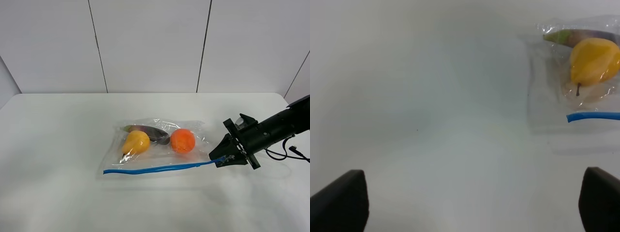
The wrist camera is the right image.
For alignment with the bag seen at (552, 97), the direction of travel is right.
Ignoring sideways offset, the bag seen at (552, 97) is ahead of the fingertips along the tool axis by 32 centimeters.
